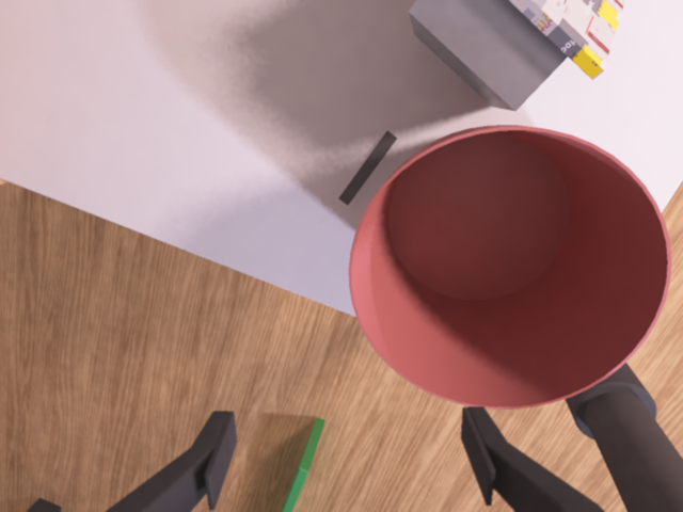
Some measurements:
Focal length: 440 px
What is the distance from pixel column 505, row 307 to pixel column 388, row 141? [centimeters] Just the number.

22.6

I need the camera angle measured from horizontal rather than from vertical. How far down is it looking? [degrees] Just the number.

67

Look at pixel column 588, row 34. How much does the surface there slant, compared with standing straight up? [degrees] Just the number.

30

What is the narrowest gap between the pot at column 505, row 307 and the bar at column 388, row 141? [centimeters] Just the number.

2.6

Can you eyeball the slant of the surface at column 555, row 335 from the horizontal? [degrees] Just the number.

86

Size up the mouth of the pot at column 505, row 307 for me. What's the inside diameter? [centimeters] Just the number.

22.2

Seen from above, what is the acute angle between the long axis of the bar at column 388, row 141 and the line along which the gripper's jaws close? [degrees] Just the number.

54

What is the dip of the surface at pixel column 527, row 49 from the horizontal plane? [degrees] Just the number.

0

